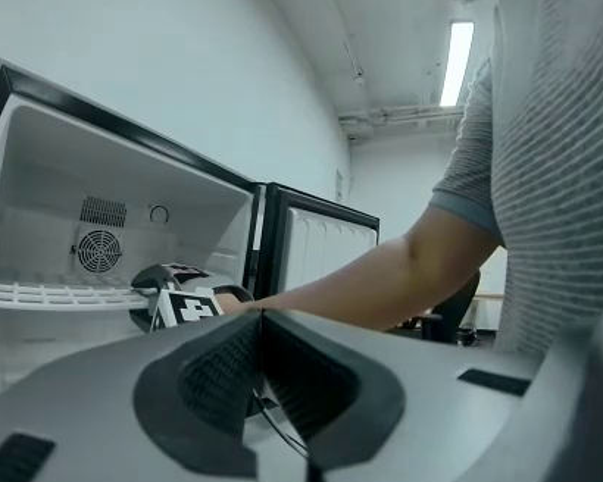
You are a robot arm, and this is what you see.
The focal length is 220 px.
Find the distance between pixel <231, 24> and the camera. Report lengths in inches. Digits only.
34.5
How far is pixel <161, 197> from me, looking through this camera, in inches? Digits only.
15.8
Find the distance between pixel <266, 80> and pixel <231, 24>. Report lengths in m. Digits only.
0.450
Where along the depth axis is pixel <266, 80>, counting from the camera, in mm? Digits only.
1270
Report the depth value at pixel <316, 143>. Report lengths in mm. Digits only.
2165
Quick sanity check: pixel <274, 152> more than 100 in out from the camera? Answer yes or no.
No.
